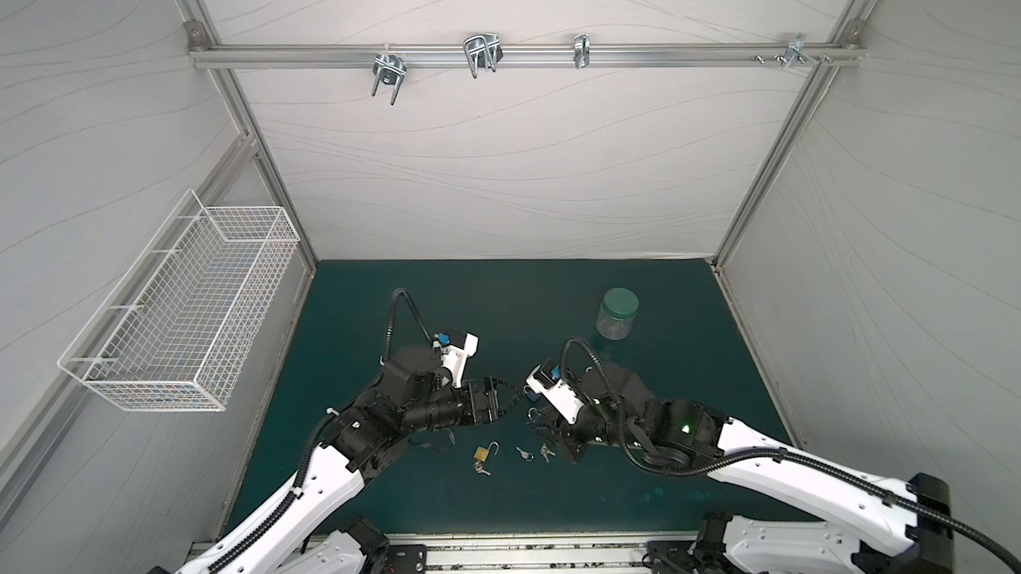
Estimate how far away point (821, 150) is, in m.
0.903
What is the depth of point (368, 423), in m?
0.536
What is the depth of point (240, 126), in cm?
92.0
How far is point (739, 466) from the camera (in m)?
0.476
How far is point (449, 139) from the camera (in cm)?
97.4
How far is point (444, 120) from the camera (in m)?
0.944
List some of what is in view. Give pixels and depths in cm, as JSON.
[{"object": "brass padlock with keys", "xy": [481, 455], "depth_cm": 87.5}, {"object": "clear jar green lid", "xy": [614, 319], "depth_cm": 102.7}, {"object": "white wire basket", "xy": [180, 327], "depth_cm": 69.8}, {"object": "aluminium base rail", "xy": [475, 563], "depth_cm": 76.7}]
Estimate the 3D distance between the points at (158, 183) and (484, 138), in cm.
61.1
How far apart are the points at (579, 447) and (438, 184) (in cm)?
73.6
